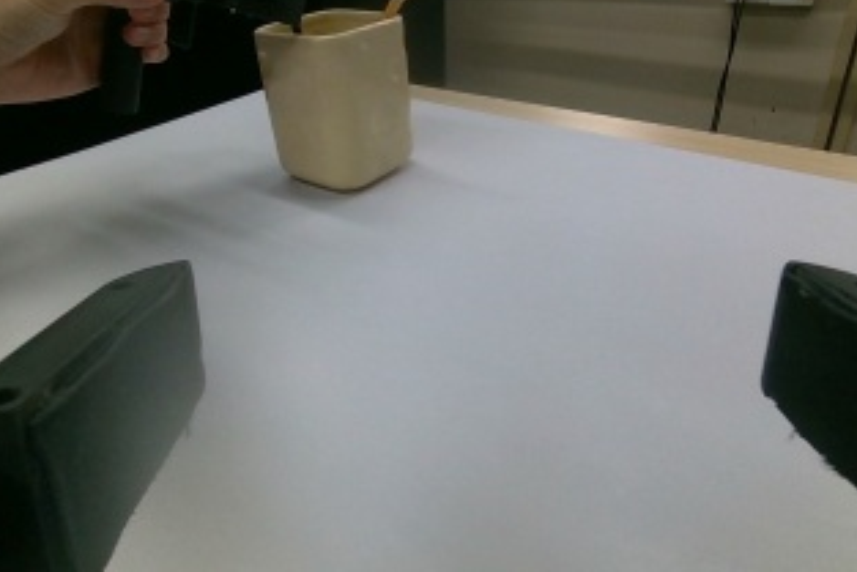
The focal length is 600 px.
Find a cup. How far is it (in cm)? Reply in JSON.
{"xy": [335, 72], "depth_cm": 37.9}
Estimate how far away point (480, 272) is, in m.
0.327
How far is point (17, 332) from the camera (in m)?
0.311
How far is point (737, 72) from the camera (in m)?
1.378
